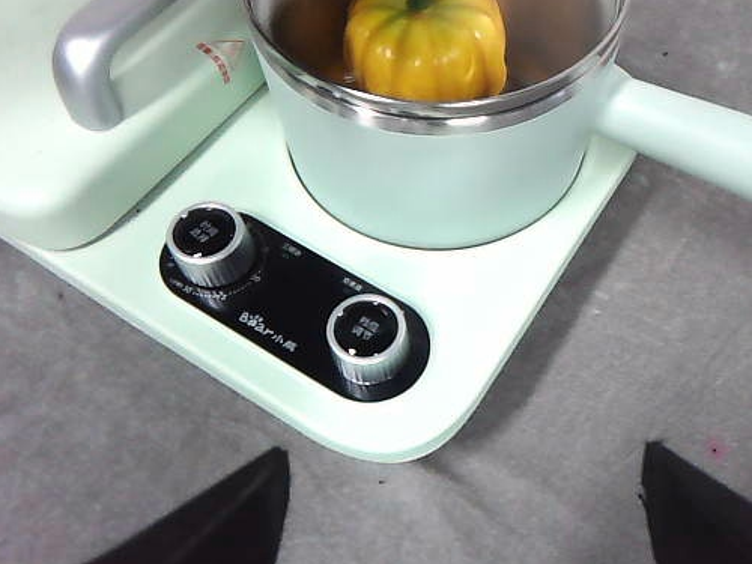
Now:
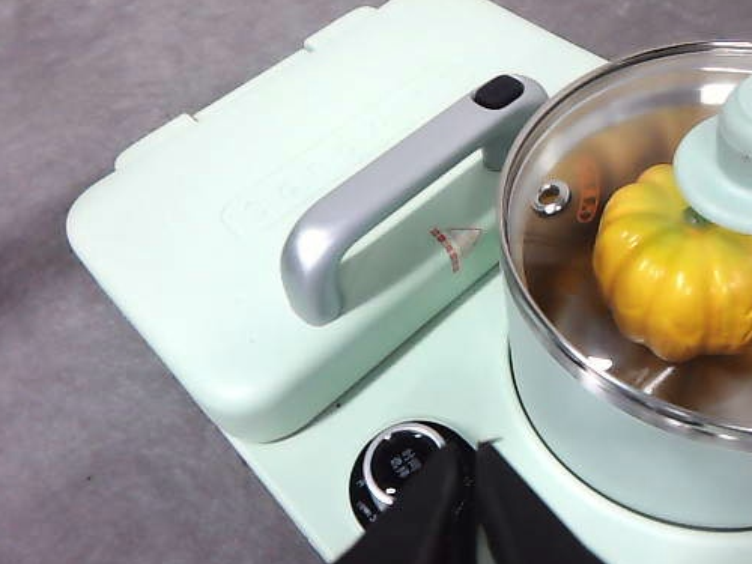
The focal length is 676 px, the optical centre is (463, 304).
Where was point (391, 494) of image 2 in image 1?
[198, 257]
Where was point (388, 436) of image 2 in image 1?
[185, 215]
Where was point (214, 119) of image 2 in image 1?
out of view
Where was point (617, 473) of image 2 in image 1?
[379, 206]
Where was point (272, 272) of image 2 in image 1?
[50, 95]
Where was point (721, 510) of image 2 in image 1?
[460, 222]
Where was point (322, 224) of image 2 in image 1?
[87, 32]
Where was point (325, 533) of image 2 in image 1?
[145, 306]
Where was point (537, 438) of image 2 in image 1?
[321, 210]
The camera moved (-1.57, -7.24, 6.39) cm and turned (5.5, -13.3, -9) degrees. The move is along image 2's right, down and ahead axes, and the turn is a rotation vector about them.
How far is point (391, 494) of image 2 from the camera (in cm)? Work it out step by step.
Same point in image 1: (198, 257)
Lens distortion: small
Corrected for the turn = (198, 257) rotated by (-5.5, 13.3, 9) degrees = (372, 296)
Disparity in y = 296 - 494 = -198 px
Pixels from centre = 296 - 304 = -8 px
Depth = (focal length · move down - pixels from centre · move ahead) / disparity = (676 · (-7.24) - (-8) · 6.39) / (-198) = (-4894.24 - (-51.12)) / (-198) = -4843.12 / (-198) = 24.5 cm
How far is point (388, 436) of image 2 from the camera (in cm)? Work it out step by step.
Same point in image 1: (185, 215)
Lens distortion: small
Corrected for the turn = (185, 215) rotated by (-5.5, 13.3, 9) degrees = (367, 256)
Disparity in y = 256 - 436 = -180 px
Pixels from centre = 256 - 304 = -48 px
Depth = (focal length · move down - pixels from centre · move ahead) / disparity = (676 · (-7.24) - (-48) · 6.39) / (-180) = (-4894.24 - (-306.72)) / (-180) = -4587.52 / (-180) = 25.5 cm
